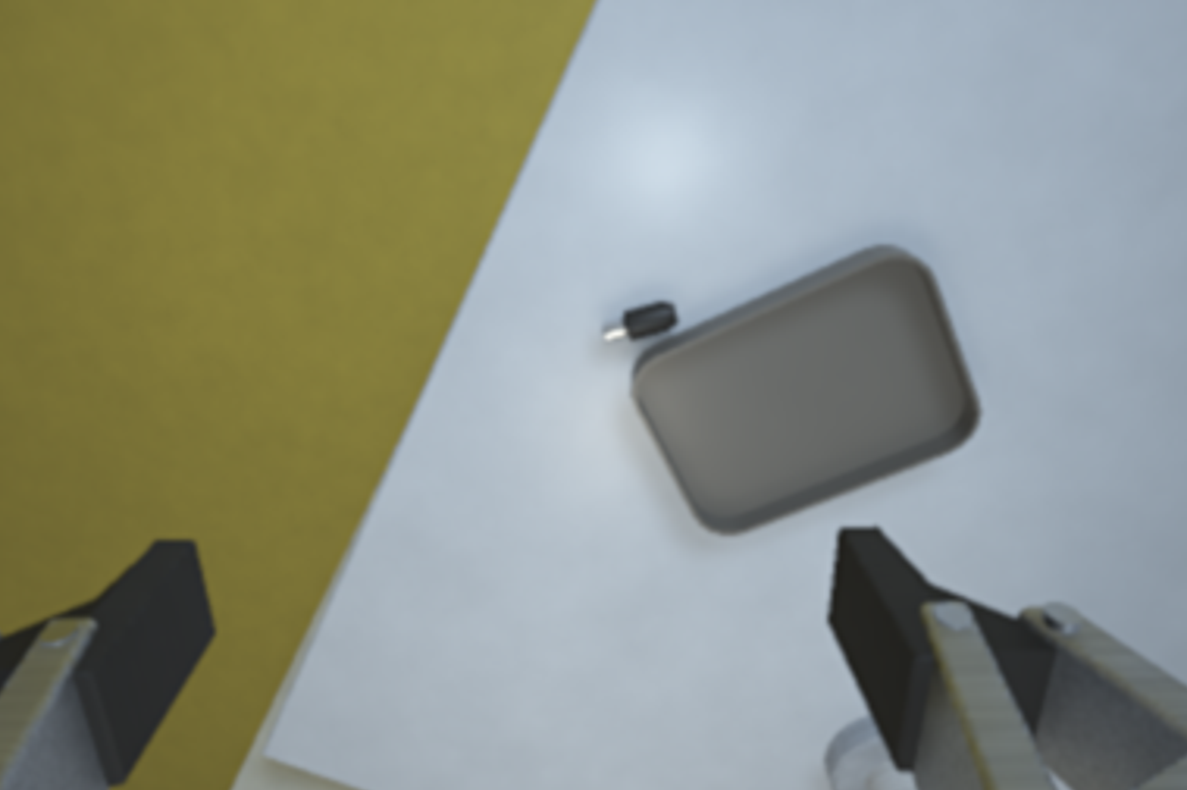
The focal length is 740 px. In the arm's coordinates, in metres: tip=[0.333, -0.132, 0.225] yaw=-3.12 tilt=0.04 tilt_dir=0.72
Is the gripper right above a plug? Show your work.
Plug: at (643, 321)
Going straight down, the gripper lands at: (568, 212)
Gap right in the image: about 0.040 m
Gap up in the image: about -0.057 m
Image right, in the arm's axes = (cos(yaw), sin(yaw)) = (cos(-3.12), sin(-3.12)) = (-1.000, -0.022)
Image up, in the arm's axes = (-sin(yaw), cos(yaw)) = (0.022, -1.000)
Move = gap right * image right + gap up * image up = 0.040 * (-1.000, -0.022) + (-0.057) * (0.022, -1.000) = (-0.041, 0.056) m
Goal = tip + move = (0.333, -0.132) + (-0.041, 0.056) = (0.292, -0.076) m
Length of the move = sqrt((-0.041)^2 + 0.056^2) = 0.069 m
Lined up (within 0.02 m)? 0.069 >= 0.02, so no
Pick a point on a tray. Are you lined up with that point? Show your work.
Tray: at (809, 390)
Going straight down, the gripper lands at: (568, 212)
Gap right in the image: about 0.138 m
Gap up in the image: about -0.106 m
Image right, in the arm's axes = (cos(yaw), sin(yaw)) = (cos(-3.12), sin(-3.12)) = (-1.000, -0.022)
Image up, in the arm's axes = (-sin(yaw), cos(yaw)) = (0.022, -1.000)
Move = gap right * image right + gap up * image up = 0.138 * (-1.000, -0.022) + (-0.106) * (0.022, -1.000) = (-0.140, 0.103) m
Goal = tip + move = (0.333, -0.132) + (-0.140, 0.103) = (0.193, -0.029) m
Length of the move = sqrt((-0.140)^2 + 0.103^2) = 0.174 m
Lined up (within 0.02 m)? 0.174 >= 0.02, so no
